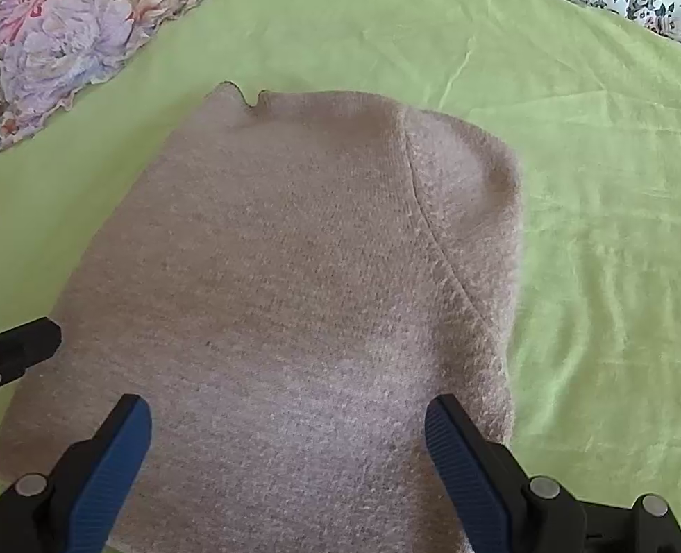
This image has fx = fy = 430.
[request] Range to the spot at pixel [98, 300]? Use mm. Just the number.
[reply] 177
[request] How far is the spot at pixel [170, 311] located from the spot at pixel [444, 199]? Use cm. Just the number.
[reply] 13.9
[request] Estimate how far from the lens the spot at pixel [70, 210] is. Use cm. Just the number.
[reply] 30.3
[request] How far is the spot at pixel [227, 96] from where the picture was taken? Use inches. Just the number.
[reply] 11.5
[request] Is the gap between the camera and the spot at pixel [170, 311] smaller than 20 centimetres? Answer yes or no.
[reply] yes
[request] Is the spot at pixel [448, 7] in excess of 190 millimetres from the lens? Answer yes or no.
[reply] yes
